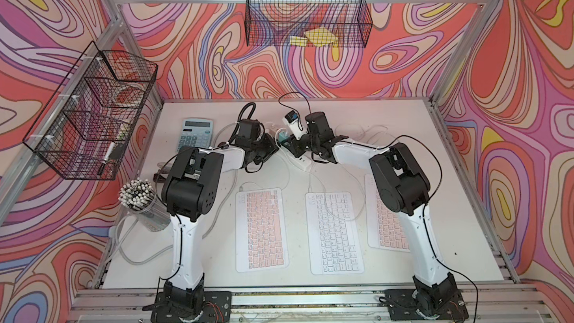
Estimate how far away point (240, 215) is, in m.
0.91
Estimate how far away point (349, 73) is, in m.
1.18
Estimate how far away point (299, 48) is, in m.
1.09
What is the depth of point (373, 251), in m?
0.84
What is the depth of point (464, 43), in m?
1.04
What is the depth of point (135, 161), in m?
1.09
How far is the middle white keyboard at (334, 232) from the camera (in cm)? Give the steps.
Opposite edges: (331, 191), (337, 274)
Actual size ≈ 24.3 cm
Apparent size = √((337 − 331)² + (274 − 191)²) = 83 px
Focal length ≈ 290 px
Distance from the camera = focal length × actual size / apparent size = 290 × 24.3 / 83 = 84.9 cm
